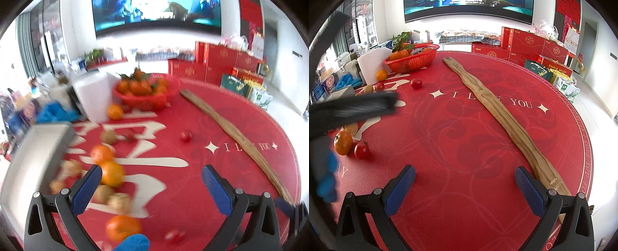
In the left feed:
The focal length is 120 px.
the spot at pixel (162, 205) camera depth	132 mm
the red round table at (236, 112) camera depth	254 mm
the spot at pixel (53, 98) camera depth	234 mm
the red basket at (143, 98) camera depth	217 mm
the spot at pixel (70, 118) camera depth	254 mm
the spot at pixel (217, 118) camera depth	229 mm
